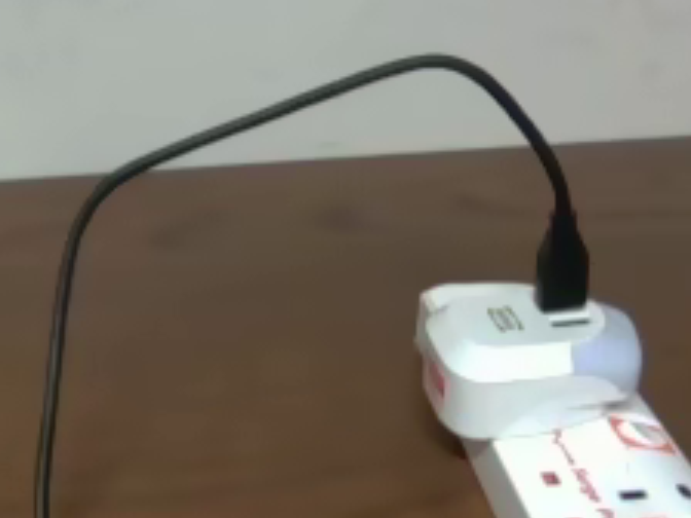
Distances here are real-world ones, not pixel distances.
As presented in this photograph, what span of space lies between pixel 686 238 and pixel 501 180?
0.105 m

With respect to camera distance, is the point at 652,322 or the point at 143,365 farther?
the point at 652,322

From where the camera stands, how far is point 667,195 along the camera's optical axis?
58.1 cm

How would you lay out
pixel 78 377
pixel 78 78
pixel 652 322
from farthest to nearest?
pixel 78 78 → pixel 652 322 → pixel 78 377

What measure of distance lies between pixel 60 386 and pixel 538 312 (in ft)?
0.585

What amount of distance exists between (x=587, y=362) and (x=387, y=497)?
8.1cm

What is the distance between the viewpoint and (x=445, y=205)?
22.03 inches

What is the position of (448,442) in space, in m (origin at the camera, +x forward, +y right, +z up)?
(0.380, 0.037, -0.069)

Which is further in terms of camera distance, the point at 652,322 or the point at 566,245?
the point at 652,322

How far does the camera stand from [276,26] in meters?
0.590

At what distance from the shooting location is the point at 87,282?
482 mm

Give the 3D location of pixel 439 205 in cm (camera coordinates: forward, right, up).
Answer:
(56.0, 4.8, 2.8)

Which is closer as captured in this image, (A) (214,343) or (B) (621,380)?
(B) (621,380)

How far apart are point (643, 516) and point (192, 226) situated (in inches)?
11.57

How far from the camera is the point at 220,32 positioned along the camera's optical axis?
0.585 m

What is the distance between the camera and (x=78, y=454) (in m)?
0.366

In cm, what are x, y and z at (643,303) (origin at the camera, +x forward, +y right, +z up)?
(47.7, 13.1, -2.1)

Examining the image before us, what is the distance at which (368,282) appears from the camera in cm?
48.6

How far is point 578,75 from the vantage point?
2.096ft

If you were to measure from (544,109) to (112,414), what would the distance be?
36.6 cm

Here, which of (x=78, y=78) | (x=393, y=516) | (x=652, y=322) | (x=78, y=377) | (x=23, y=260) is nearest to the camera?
(x=393, y=516)

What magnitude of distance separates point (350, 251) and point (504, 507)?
19.8cm

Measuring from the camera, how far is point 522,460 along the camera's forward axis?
1.119ft
